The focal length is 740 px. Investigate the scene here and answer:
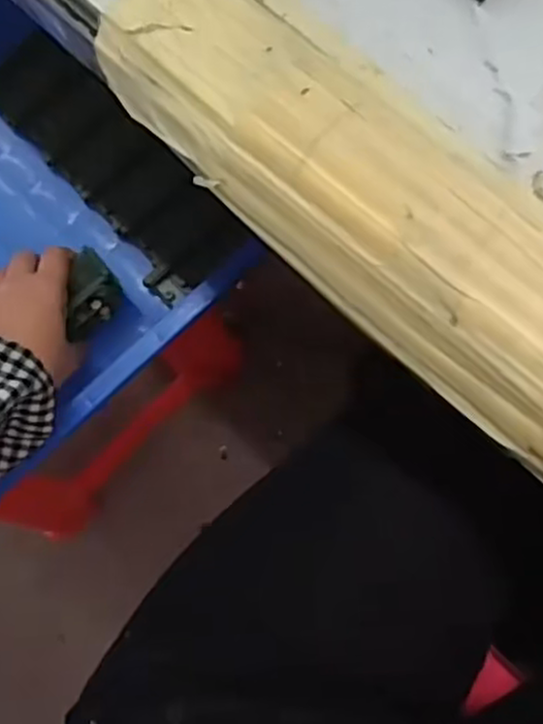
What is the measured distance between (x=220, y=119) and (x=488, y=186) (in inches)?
4.28

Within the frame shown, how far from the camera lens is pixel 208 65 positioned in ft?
0.946

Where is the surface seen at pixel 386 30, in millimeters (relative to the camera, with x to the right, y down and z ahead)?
(48, -137, 294)

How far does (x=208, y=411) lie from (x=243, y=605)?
0.595 metres

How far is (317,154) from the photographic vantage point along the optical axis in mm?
280

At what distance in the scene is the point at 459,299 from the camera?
27.0cm

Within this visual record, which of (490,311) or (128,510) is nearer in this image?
(490,311)

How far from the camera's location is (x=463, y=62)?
0.292 m

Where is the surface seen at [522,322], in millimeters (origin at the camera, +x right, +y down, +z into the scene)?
(92, -14, 266)

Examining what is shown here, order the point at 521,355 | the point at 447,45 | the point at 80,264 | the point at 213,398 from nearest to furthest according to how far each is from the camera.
the point at 521,355
the point at 447,45
the point at 80,264
the point at 213,398

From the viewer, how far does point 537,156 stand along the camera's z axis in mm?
285

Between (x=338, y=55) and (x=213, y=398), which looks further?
(x=213, y=398)

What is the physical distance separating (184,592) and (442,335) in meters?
0.265

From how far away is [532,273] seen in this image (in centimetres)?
26.8

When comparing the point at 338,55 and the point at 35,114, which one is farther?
the point at 35,114

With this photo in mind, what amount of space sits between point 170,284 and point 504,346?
1.143 ft

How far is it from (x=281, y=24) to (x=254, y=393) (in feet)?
2.526

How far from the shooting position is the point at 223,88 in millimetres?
287

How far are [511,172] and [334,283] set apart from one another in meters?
0.083

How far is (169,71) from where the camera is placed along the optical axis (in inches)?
11.47

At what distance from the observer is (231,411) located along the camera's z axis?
40.88 inches

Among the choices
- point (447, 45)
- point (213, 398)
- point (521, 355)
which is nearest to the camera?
point (521, 355)

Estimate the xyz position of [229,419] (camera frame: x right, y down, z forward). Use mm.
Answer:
(-58, 79, 1038)
